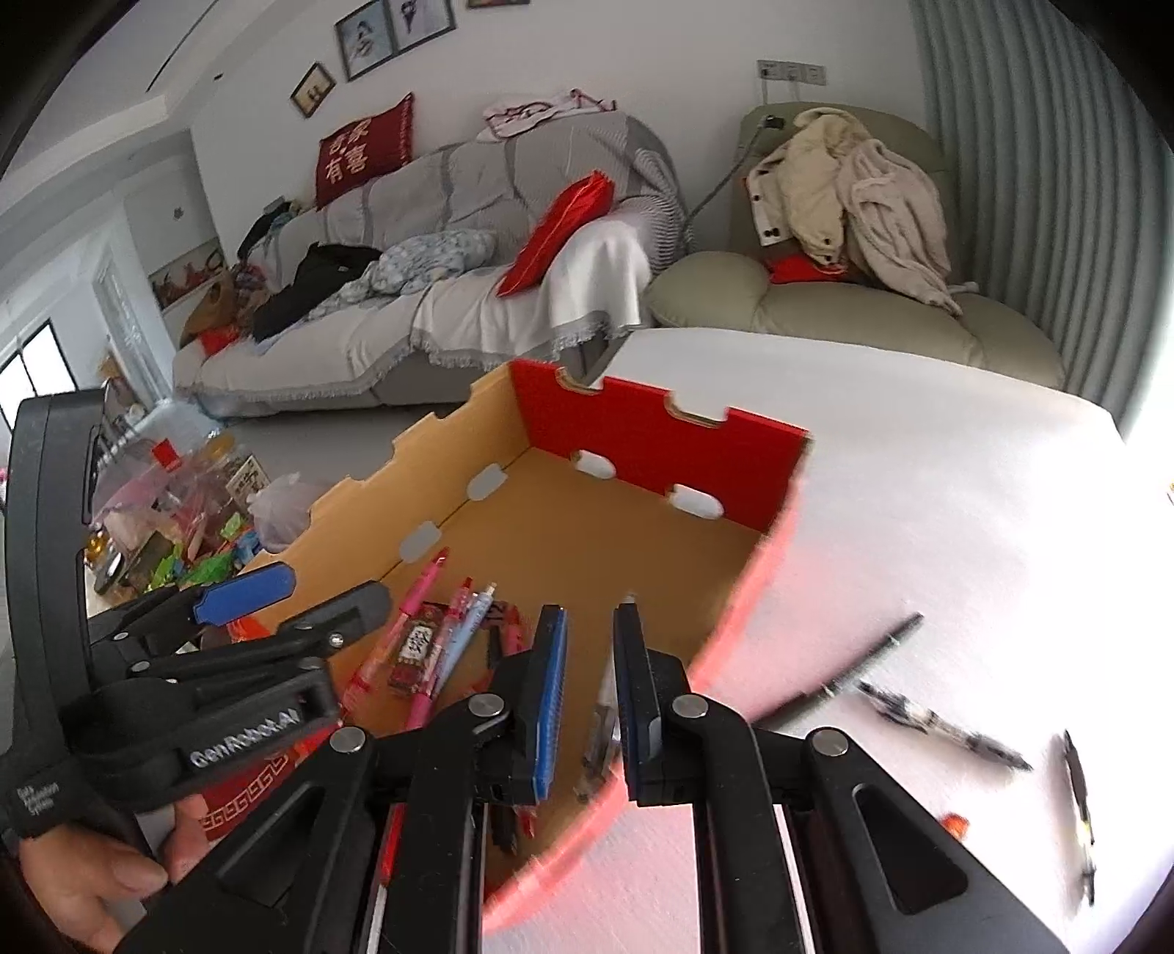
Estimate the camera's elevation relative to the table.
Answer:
Approx. 9.4 inches
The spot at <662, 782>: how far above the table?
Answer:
Approx. 6.1 inches
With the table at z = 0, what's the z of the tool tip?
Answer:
Approx. 4.8 inches
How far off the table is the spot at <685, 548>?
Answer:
Approx. 0.0 inches
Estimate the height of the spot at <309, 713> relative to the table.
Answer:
Approx. 5.7 inches
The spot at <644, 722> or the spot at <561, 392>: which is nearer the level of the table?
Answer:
The spot at <561, 392>
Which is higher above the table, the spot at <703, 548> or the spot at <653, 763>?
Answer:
The spot at <653, 763>
